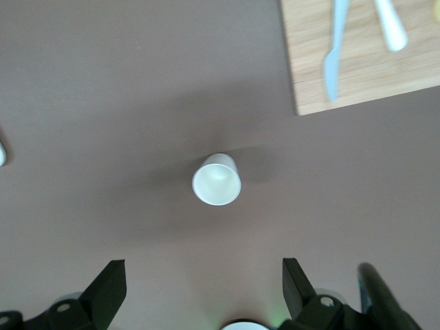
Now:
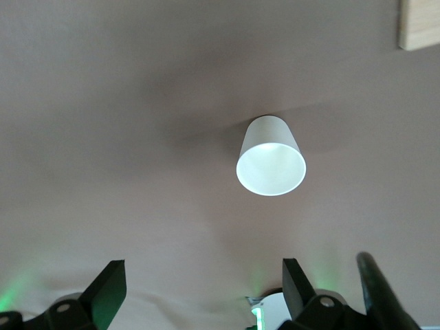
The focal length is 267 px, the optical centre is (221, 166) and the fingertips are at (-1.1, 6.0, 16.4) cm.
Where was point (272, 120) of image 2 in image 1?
[221, 155]
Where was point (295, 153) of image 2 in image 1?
[235, 176]
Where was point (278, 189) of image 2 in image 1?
[224, 201]
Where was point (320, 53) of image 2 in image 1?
[250, 112]
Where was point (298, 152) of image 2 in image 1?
[237, 174]
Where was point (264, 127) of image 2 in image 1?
[214, 158]
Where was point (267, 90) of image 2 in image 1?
[218, 135]
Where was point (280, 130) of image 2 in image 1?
[226, 161]
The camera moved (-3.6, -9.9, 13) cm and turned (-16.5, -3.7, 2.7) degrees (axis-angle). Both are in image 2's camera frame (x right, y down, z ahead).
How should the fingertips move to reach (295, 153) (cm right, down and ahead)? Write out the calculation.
In image 1: (235, 176)
Lens distortion: small
Without the rotation = (235, 176) rotated by (16.5, 3.7, -2.7) degrees = (252, 96)
Disparity in y = 96 - 153 = -57 px
Pixels from centre = 96 - 166 = -70 px
Depth = (focal length × move down - pixels from centre × move ahead) / disparity = (267 × (-9.9) - (-70) × 13) / (-57) = (-2643.3 - (-910)) / (-57) = -1733.3 / (-57) = 30.4 cm
Right of the camera = (x - centre x) × depth / focal length = (295 - 221) × 30.4 / 267 = 8.4 cm
Down from the camera = (y - centre y) × depth / focal length = (153 - 166) × 30.4 / 267 = -1.5 cm
Offset = (right, down, depth) - fingertips = (8.4, -1.5, 30.4) - (-1.1, 6.0, 16.4) = (9.5, -7.5, 14.0) cm
Is that point where the fingertips would close? no
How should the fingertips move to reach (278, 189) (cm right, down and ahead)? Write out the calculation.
In image 1: (224, 201)
Lens distortion: small
Without the rotation = (224, 201) rotated by (16.5, 3.7, -2.7) degrees = (241, 123)
Disparity in y = 123 - 189 = -66 px
Pixels from centre = 123 - 166 = -43 px
Depth = (focal length × move down - pixels from centre × move ahead) / disparity = (267 × (-9.9) - (-43) × 13) / (-66) = (-2643.3 - (-559)) / (-66) = -2084.3 / (-66) = 31.6 cm
Right of the camera = (x - centre x) × depth / focal length = (278 - 221) × 31.6 / 267 = 6.7 cm
Down from the camera = (y - centre y) × depth / focal length = (189 - 166) × 31.6 / 267 = 2.7 cm
Offset = (right, down, depth) - fingertips = (6.7, 2.7, 31.6) - (-1.1, 6.0, 16.4) = (7.8, -3.3, 15.2) cm
Is that point where the fingertips would close? no
